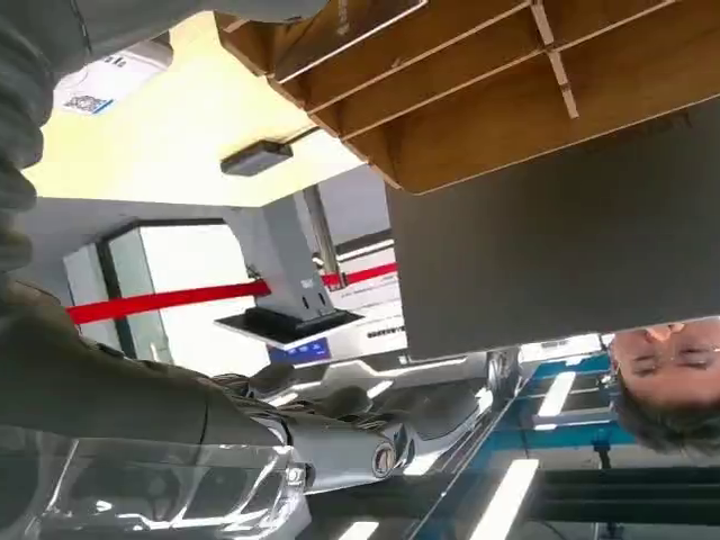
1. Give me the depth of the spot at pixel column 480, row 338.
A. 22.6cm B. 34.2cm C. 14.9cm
B
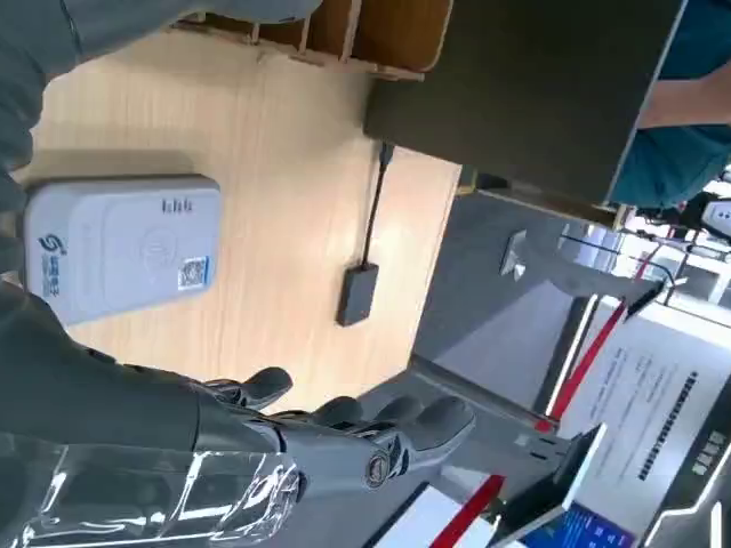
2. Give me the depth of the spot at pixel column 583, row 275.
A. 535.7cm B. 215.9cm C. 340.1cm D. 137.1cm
C
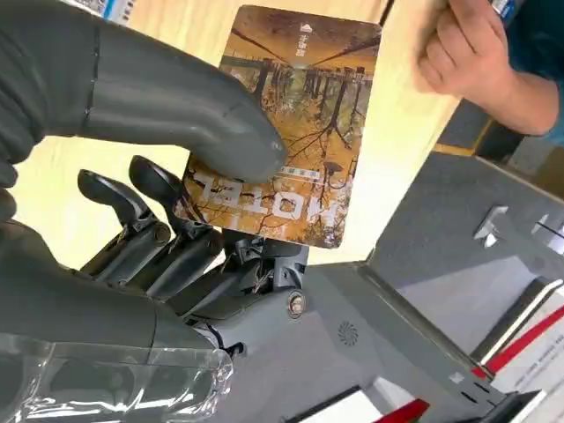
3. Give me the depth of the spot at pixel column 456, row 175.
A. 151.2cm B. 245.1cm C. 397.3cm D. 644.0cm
B
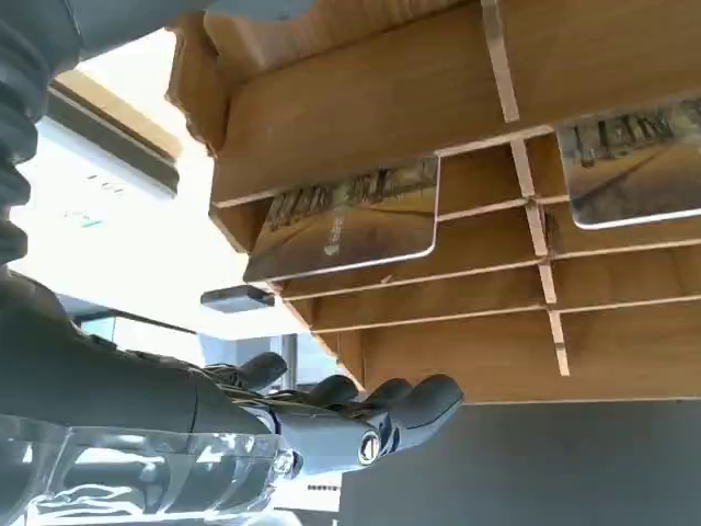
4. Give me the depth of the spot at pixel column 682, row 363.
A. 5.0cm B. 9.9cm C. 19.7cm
C
